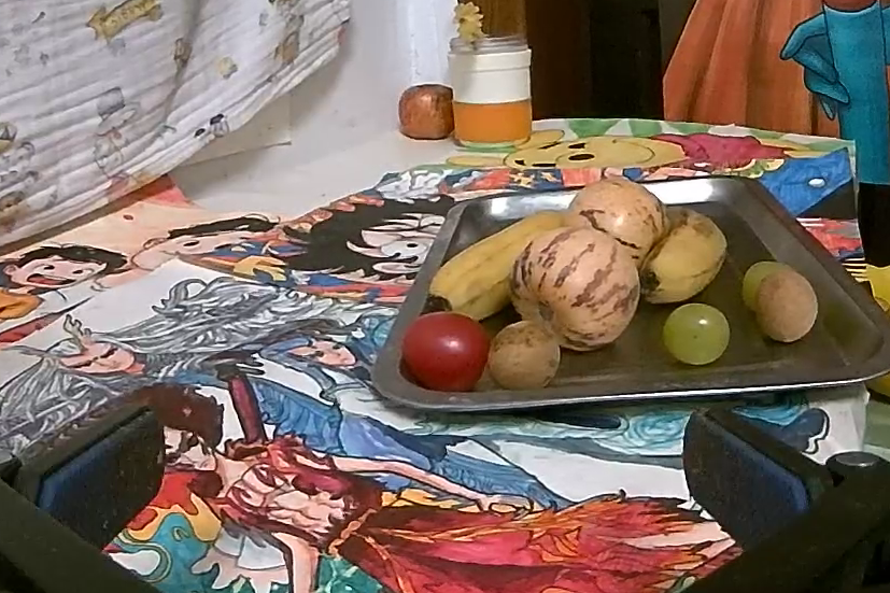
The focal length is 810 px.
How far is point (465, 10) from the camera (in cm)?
70.5
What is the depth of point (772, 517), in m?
0.092
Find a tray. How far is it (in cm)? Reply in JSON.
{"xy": [853, 342], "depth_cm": 28.4}
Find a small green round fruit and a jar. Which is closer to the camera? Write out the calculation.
Small green round fruit: at (697, 333), depth: about 29.0 cm
Jar: at (489, 70), depth: about 76.6 cm
Comparison: 29.0 < 76.6
Answer: small green round fruit
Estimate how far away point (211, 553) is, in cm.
20.5
